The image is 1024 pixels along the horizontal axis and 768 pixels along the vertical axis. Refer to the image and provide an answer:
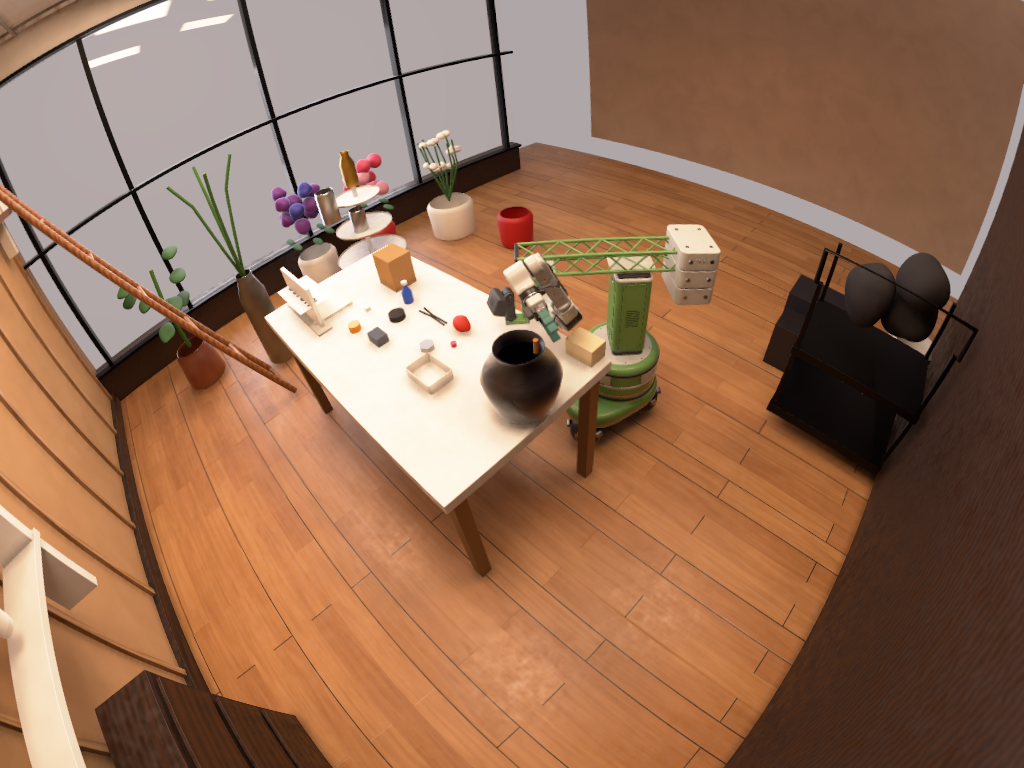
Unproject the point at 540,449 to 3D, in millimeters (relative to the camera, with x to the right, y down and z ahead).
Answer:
(153, 350, 2455)

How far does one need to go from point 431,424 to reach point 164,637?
184.0 cm

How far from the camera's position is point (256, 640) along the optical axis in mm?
1770

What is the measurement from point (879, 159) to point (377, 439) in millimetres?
5523

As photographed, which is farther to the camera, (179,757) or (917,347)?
(917,347)

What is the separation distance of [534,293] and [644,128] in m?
5.546

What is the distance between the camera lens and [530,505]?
7.298 feet

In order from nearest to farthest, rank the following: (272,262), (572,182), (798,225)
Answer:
(272,262)
(798,225)
(572,182)

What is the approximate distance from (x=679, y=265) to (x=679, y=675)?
1.711 metres

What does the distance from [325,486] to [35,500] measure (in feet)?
5.206

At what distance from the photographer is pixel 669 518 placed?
2089 mm

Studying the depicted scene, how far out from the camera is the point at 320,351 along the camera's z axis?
1976 mm

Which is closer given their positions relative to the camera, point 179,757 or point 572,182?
point 179,757

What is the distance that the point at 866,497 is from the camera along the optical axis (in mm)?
1967

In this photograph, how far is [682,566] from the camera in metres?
1.909

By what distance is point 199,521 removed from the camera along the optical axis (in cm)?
225.4

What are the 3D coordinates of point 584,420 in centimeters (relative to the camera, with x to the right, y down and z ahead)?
(31.5, 15.8, 198.6)

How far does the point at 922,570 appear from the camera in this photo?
902 mm

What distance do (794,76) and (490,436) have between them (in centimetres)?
523.2

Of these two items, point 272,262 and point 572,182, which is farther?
point 572,182

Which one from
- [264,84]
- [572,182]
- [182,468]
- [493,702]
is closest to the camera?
[493,702]

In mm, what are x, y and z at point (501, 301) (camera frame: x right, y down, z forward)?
(-40, -315, 1749)

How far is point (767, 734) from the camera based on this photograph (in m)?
1.155
